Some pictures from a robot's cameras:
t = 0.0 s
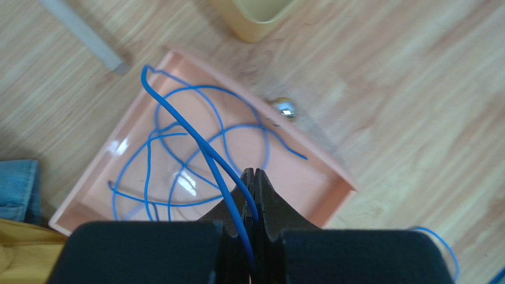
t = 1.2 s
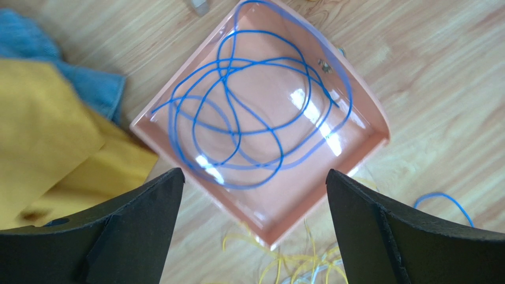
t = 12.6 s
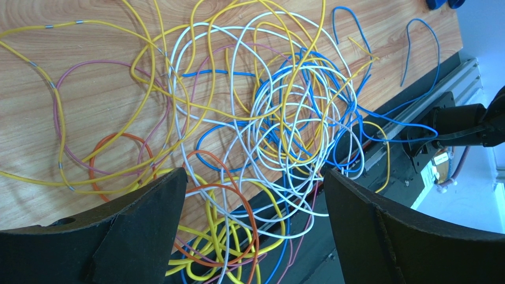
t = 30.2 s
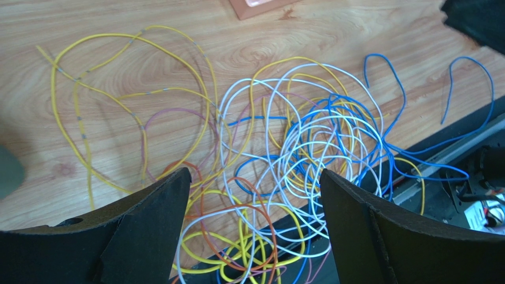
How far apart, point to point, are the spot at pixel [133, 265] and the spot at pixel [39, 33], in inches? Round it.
The Euclidean distance from the spot at pixel [133, 265] to the spot at pixel [39, 33] measures 8 inches.
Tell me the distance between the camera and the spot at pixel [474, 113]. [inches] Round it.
From where the picture was taken, the spot at pixel [474, 113] is about 17 inches away.
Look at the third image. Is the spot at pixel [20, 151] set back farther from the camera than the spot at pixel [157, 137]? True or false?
False.
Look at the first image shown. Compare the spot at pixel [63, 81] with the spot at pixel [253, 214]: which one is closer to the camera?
Of the spot at pixel [63, 81] and the spot at pixel [253, 214], the lower depth value goes to the spot at pixel [253, 214].
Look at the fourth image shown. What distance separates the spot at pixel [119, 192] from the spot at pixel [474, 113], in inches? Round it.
The distance from the spot at pixel [119, 192] to the spot at pixel [474, 113] is 21 inches.
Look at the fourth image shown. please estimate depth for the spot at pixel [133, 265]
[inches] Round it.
The distance from the camera to the spot at pixel [133, 265] is 3 inches.
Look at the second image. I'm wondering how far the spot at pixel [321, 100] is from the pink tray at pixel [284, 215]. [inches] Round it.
A straight line from the pink tray at pixel [284, 215] to the spot at pixel [321, 100] would be 5 inches long.
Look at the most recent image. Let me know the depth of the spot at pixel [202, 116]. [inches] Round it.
From the lens, the spot at pixel [202, 116] is about 9 inches away.
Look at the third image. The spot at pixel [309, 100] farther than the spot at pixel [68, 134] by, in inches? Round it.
Along the optical axis, the spot at pixel [309, 100] is offset behind the spot at pixel [68, 134] by 4 inches.
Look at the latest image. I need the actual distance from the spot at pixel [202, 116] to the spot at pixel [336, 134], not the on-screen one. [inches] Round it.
Between the spot at pixel [202, 116] and the spot at pixel [336, 134], the distance is 5 inches.
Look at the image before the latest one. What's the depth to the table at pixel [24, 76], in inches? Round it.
The depth of the table at pixel [24, 76] is 5 inches.
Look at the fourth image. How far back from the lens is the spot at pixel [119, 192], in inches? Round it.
The distance between the lens and the spot at pixel [119, 192] is 8 inches.
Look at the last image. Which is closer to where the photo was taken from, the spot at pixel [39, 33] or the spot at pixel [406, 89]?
Between the spot at pixel [39, 33] and the spot at pixel [406, 89], the lens is nearest to the spot at pixel [39, 33].
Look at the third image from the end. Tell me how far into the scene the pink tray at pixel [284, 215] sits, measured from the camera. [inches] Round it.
The camera is separated from the pink tray at pixel [284, 215] by 11 inches.
